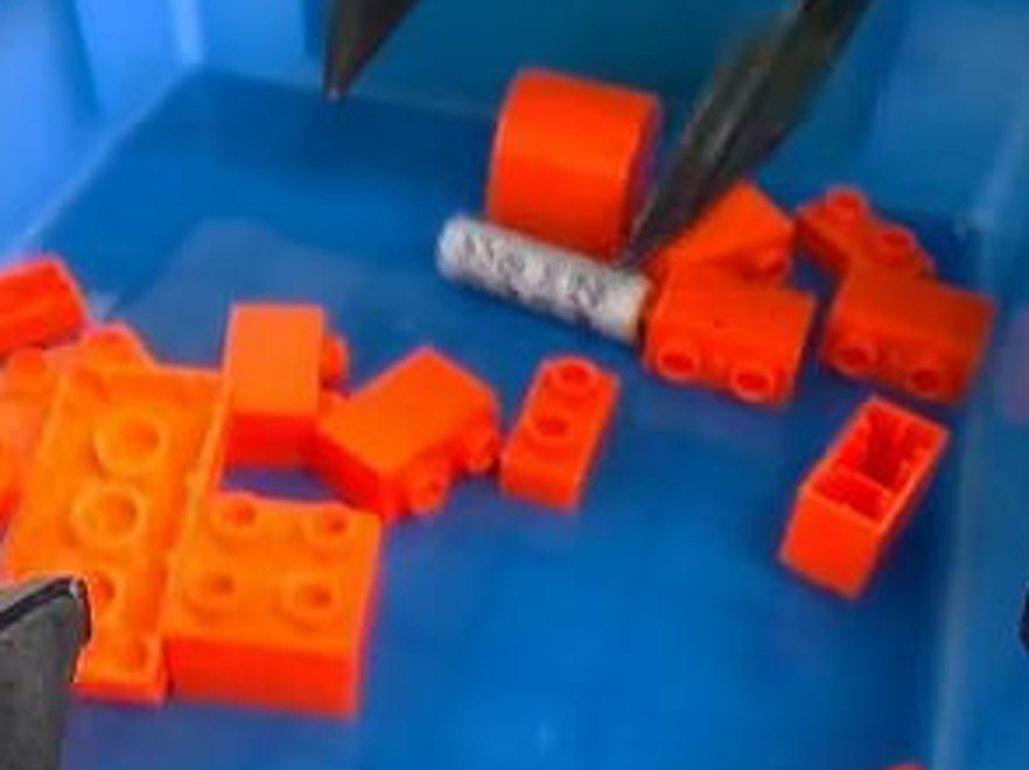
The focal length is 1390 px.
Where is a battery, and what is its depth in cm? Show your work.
Pixel: (540, 274)
Edges: (438, 239), (642, 312)
Span in the image = sqrt((642 - 438)^2 + (312 - 239)^2) = 217 px
Actual span ≈ 4.6 cm
Depth = focal length * actual span / span in the image = 1390 * 4.6 / 217 = 29.5 cm
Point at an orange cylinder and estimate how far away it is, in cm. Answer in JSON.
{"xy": [579, 155], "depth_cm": 28.7}
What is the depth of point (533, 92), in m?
0.29
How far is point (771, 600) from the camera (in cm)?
23.9
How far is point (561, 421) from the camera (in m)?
0.25
